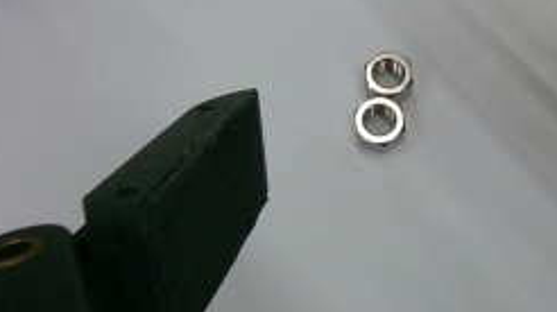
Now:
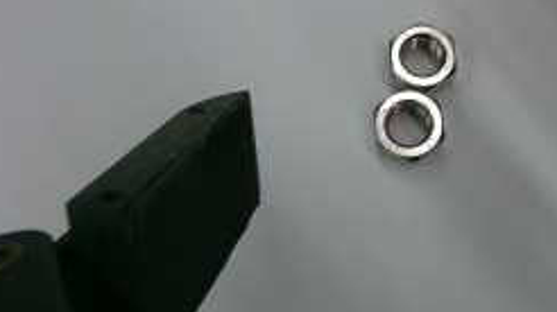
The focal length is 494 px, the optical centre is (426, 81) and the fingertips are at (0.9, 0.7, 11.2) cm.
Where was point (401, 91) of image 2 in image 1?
[373, 98]
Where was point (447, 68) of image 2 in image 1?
[405, 81]
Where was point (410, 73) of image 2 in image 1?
[379, 85]
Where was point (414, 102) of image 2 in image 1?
[383, 105]
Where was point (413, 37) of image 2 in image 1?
[381, 61]
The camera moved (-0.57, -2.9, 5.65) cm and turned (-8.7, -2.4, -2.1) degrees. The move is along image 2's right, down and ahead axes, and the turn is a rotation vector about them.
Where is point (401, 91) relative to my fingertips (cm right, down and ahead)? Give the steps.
In image 1: (373, 98)
Lens distortion: small
With the camera's turn undone = (373, 98) rotated by (8.7, 2.4, 2.1) degrees = (394, 21)
Disparity in y = 21 - 91 = -70 px
Pixels from centre = 21 - 81 = -60 px
Depth = (focal length × move down - pixels from centre × move ahead) / disparity = (494 × (-2.9) - (-60) × 5.65) / (-70) = (-1432.6 - (-339)) / (-70) = -1093.6 / (-70) = 15.6 cm
Right of the camera = (x - centre x) × depth / focal length = (401 - 426) × 15.6 / 494 = -0.8 cm
Down from the camera = (y - centre y) × depth / focal length = (91 - 81) × 15.6 / 494 = 0.3 cm
Offset = (right, down, depth) - fingertips = (-0.8, 0.3, 15.6) - (0.9, 0.7, 11.2) = (-1.7, -0.4, 4.4) cm
Would closing now pinch that exact spot? no
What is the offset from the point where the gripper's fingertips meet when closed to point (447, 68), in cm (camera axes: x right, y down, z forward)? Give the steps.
In image 1: (405, 81)
Lens distortion: small
With the camera's turn undone = (405, 81) rotated by (8.7, 2.4, 2.1) degrees = (427, 5)
Disparity in y = 5 - 68 = -63 px
Pixels from centre = 5 - 81 = -76 px
Depth = (focal length × move down - pixels from centre × move ahead) / disparity = (494 × (-2.9) - (-76) × 5.65) / (-63) = (-1432.6 - (-429.4)) / (-63) = -1003.2 / (-63) = 15.9 cm
Right of the camera = (x - centre x) × depth / focal length = (447 - 426) × 15.9 / 494 = 0.7 cm
Down from the camera = (y - centre y) × depth / focal length = (68 - 81) × 15.9 / 494 = -0.4 cm
Offset = (right, down, depth) - fingertips = (0.7, -0.4, 15.9) - (0.9, 0.7, 11.2) = (-0.2, -1.1, 4.7) cm
Would closing now pinch that exact spot? no
